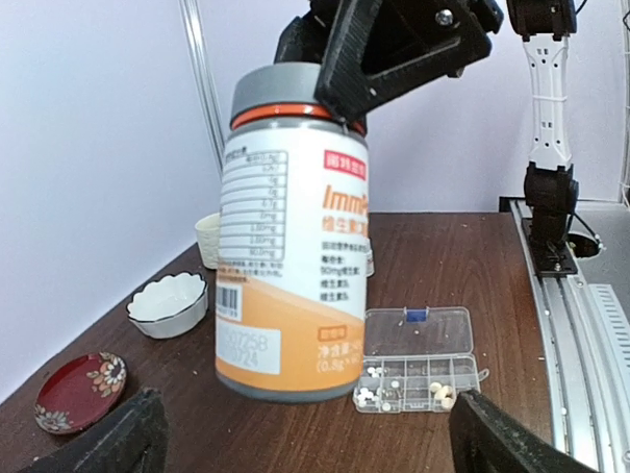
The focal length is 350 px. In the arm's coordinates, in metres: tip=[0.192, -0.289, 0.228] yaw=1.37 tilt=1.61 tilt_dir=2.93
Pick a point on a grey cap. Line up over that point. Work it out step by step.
Grey cap: at (279, 82)
Where the gripper would land: (309, 415)
Offset right in the image ≈ 0.009 m, ignoring height (the point only appears left of the landing spot because of the viewpoint)
Offset up in the image ≈ 0.043 m
Image right, in the arm's axes = (cos(yaw), sin(yaw)) = (cos(1.37), sin(1.37)) = (0.199, 0.980)
Image up, in the arm's axes = (-sin(yaw), cos(yaw)) = (-0.980, 0.199)
Move = offset right · image right + offset up · image up = 0.009 · (0.199, 0.980) + 0.043 · (-0.980, 0.199) = (-0.040, 0.017) m
Target = tip + move = (0.192, -0.289) + (-0.040, 0.017) = (0.152, -0.272) m
Length of the move = √((-0.040)² + 0.017²) = 0.043 m
Already lined up (within 0.02 m)? 0.043 ≥ 0.02, so no
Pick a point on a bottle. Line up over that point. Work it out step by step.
Bottle: at (291, 277)
Where the gripper would land: (309, 415)
Offset right in the image ≈ 0.002 m
Offset up in the image ≈ 0.016 m
Image right, in the arm's axes = (cos(yaw), sin(yaw)) = (cos(1.37), sin(1.37)) = (0.199, 0.980)
Image up, in the arm's axes = (-sin(yaw), cos(yaw)) = (-0.980, 0.199)
Move = offset right · image right + offset up · image up = 0.002 · (0.199, 0.980) + 0.016 · (-0.980, 0.199) = (-0.015, 0.005) m
Target = tip + move = (0.192, -0.289) + (-0.015, 0.005) = (0.177, -0.284) m
Length of the move = √((-0.015)² + 0.005²) = 0.016 m
Already lined up (within 0.02 m)? 0.016 < 0.02, so yes
